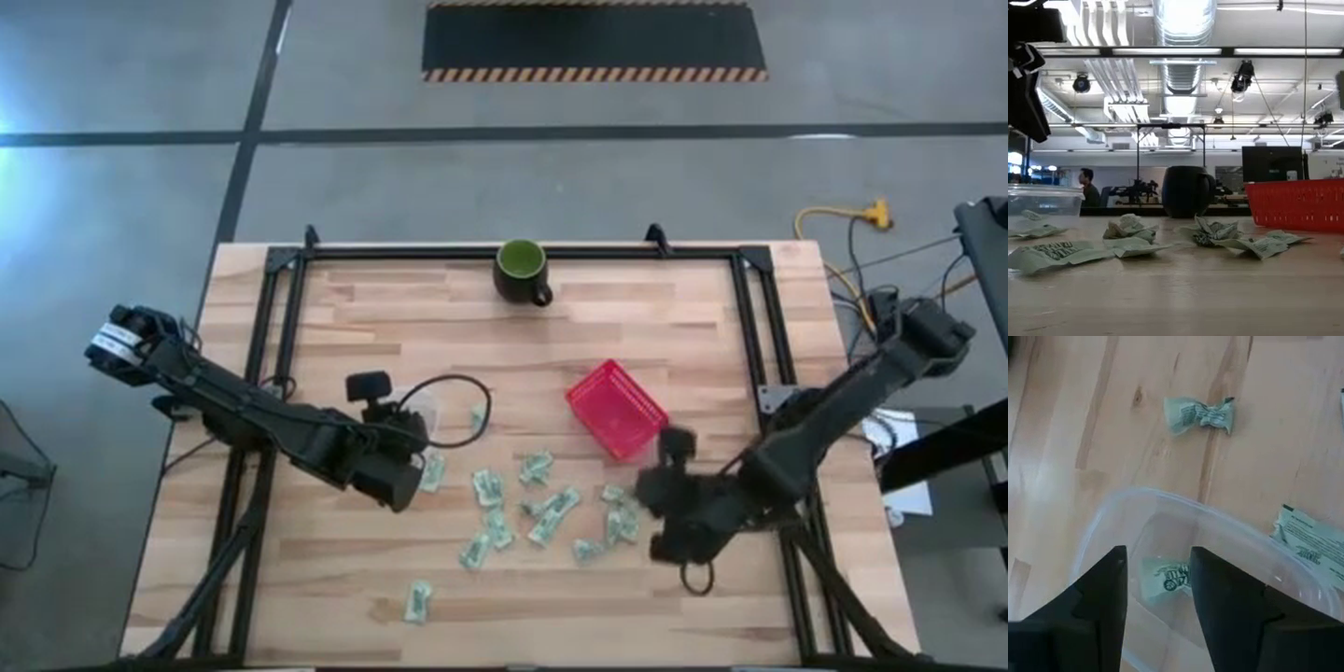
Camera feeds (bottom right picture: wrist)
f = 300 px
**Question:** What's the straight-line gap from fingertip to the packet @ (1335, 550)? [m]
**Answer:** approximately 0.123 meters

